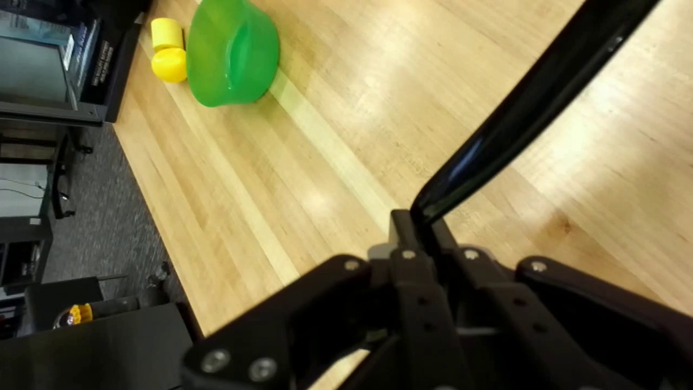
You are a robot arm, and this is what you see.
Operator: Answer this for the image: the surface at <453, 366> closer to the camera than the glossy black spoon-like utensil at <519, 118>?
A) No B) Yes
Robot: B)
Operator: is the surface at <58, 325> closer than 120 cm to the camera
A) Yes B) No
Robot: B)
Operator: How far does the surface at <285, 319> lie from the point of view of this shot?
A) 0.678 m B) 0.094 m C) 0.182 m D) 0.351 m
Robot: B)
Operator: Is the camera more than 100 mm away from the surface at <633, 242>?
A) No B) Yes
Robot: B)
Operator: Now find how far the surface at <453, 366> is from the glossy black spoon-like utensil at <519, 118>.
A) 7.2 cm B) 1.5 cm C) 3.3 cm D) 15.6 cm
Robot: A)
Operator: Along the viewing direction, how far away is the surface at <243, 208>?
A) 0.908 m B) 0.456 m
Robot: B)
